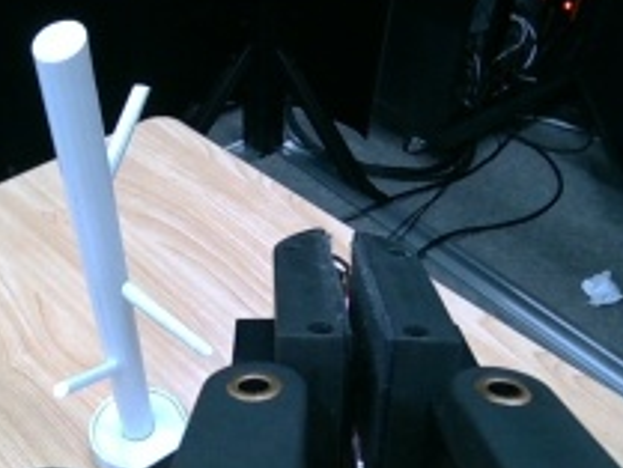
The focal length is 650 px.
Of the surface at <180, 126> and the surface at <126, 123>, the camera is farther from the surface at <180, 126>.
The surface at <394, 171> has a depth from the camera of 173.6 centimetres.
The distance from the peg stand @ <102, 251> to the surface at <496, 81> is 174.3 centimetres.
